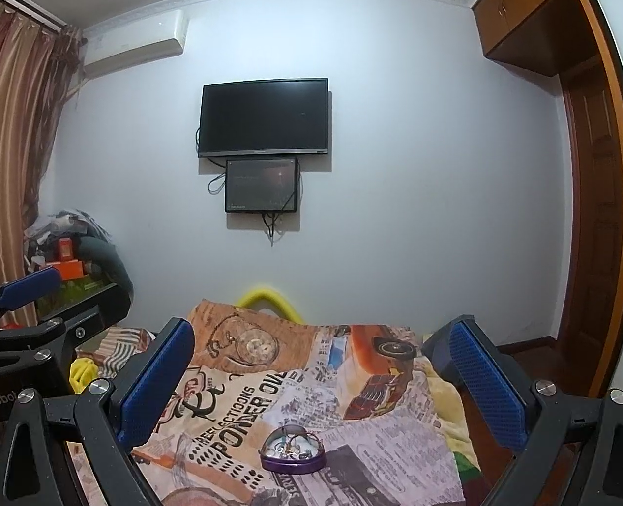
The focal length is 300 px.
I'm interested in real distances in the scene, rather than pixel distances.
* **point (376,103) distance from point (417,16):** 0.77 meters.
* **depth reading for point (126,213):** 1.68 meters.
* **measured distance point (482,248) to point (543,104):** 1.19 meters.
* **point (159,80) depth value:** 1.58 meters.
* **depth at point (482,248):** 1.65 meters.
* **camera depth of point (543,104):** 1.50 meters.
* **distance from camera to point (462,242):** 1.65 meters.
